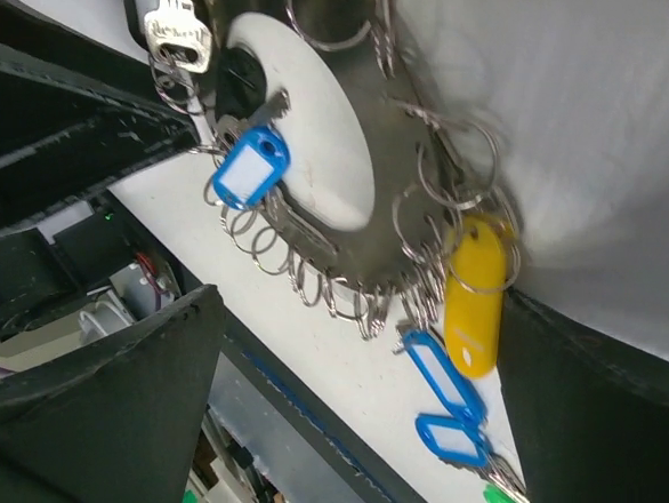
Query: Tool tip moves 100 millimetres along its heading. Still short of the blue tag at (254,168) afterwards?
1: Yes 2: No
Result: 2
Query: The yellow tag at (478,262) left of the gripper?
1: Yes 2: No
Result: 2
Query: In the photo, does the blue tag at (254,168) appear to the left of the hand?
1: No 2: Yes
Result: 2
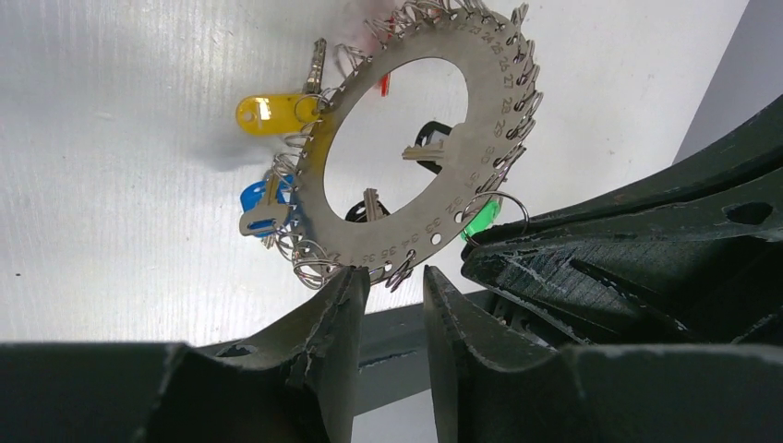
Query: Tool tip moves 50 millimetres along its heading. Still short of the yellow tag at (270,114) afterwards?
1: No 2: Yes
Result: 2
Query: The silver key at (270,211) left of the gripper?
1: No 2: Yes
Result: 2
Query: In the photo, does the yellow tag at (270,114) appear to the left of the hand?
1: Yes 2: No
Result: 1
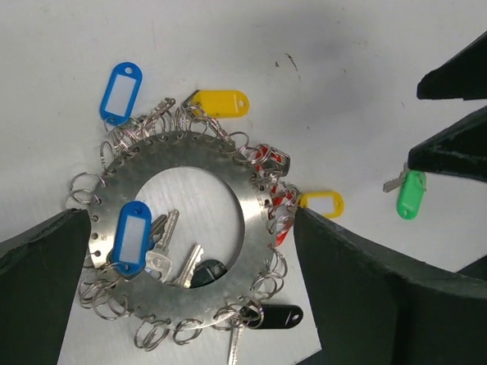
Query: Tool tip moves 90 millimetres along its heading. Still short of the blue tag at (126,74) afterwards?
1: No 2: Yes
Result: 2
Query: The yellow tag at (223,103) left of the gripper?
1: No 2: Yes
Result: 1
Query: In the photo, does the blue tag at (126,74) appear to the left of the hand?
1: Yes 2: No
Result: 1
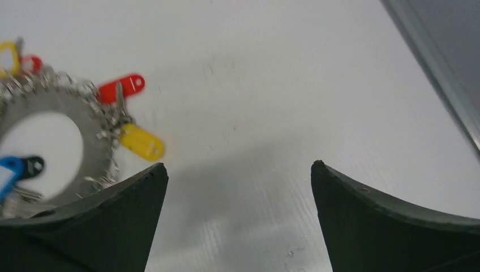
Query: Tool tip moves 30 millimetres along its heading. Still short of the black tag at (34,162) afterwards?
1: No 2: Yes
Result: 2
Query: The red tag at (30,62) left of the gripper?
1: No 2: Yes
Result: 2
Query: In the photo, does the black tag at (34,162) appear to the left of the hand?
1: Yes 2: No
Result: 1
